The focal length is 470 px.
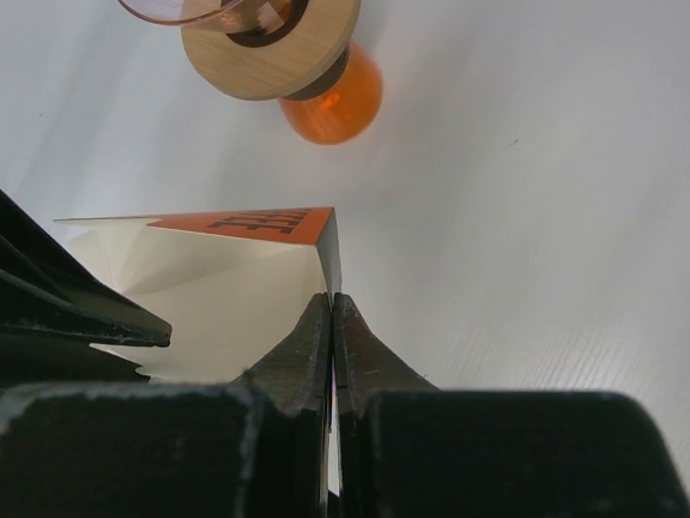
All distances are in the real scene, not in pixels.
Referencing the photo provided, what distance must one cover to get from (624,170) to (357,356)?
1.082ft

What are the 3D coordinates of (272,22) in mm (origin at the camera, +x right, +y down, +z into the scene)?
(-43, -141, 275)

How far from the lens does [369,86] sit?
1.242ft

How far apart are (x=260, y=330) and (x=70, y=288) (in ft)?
0.213

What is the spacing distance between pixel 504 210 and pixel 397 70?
15.3cm

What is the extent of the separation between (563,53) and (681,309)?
0.208 metres

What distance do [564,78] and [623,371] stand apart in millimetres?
221

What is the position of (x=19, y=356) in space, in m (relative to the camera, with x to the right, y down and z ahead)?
(-0.091, 0.027, 0.128)

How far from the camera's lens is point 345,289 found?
391 millimetres

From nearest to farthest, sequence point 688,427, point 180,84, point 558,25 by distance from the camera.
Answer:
point 688,427
point 558,25
point 180,84

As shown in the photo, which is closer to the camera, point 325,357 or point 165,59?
point 325,357

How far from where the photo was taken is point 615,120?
0.347 metres

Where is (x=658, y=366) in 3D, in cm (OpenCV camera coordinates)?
(21.3, 7.3, 32.0)

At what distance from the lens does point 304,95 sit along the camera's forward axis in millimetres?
318

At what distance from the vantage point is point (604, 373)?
32.9 cm

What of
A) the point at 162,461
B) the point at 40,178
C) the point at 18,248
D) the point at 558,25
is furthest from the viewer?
the point at 40,178

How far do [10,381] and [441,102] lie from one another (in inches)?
13.95

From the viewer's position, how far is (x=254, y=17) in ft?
0.863

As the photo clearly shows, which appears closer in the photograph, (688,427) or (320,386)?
(320,386)

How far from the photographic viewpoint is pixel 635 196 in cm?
33.7

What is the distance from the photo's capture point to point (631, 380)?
0.324 metres

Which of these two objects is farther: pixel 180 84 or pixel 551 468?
pixel 180 84

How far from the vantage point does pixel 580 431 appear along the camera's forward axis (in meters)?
0.032
